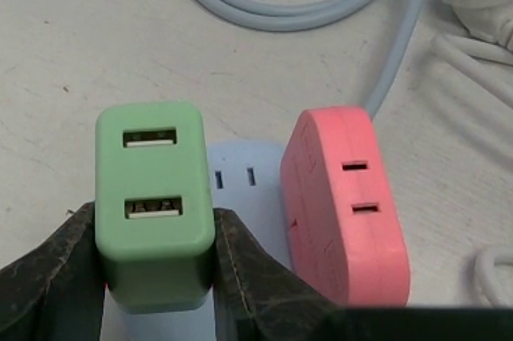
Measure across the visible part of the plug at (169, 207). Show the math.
True span ≈ 2.5 cm
Endpoints: (95, 207), (211, 207)
Span in the image = 211 - 95 = 116 px
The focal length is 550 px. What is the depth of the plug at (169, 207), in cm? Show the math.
Depth = focal length × true span / span in the image = 550 × 2.5 / 116 = 11.9 cm
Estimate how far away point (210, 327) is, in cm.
19.0
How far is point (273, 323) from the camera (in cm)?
7.2
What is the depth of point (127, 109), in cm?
13.1
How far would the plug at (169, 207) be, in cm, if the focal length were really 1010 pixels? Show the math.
Depth = focal length × true span / span in the image = 1010 × 2.5 / 116 = 21.8 cm
